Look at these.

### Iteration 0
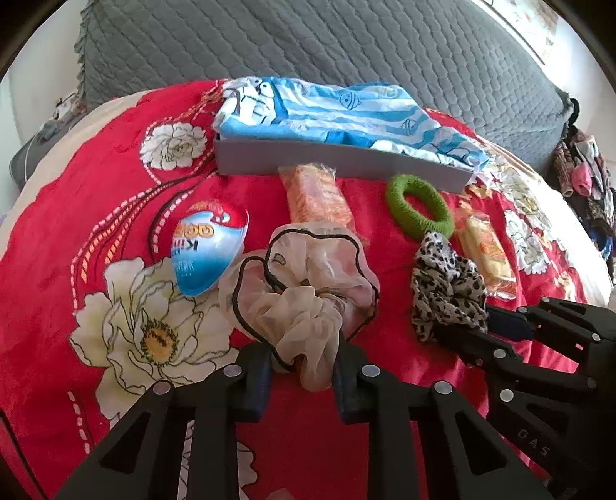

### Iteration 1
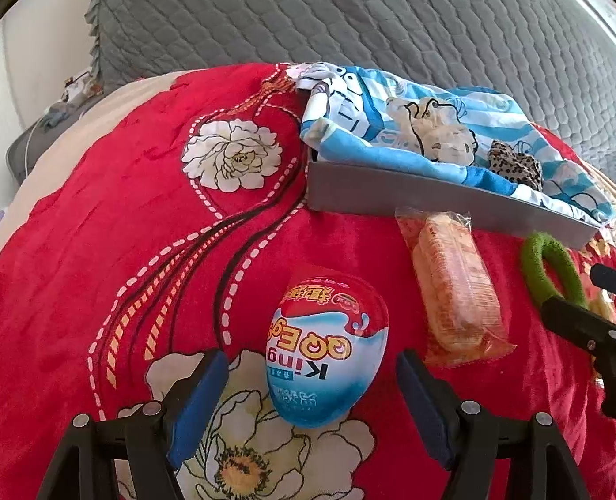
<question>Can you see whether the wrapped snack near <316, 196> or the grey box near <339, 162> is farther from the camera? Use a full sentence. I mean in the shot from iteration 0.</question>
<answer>Of the wrapped snack near <316, 196> and the grey box near <339, 162>, the one sitting further away is the grey box.</answer>
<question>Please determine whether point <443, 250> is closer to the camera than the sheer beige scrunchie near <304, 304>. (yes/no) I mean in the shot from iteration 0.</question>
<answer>no</answer>
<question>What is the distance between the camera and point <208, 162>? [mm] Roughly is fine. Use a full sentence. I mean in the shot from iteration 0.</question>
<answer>The distance from the camera to point <208, 162> is 226mm.</answer>
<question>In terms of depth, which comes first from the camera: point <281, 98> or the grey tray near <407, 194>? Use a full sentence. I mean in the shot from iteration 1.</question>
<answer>Comparing point <281, 98> with the grey tray near <407, 194>, the nearer to the camera is the grey tray near <407, 194>.</answer>
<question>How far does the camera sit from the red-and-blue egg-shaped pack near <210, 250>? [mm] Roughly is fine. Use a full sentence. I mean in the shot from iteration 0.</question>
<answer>Along the camera's viewing axis, the red-and-blue egg-shaped pack near <210, 250> is 126mm out.</answer>
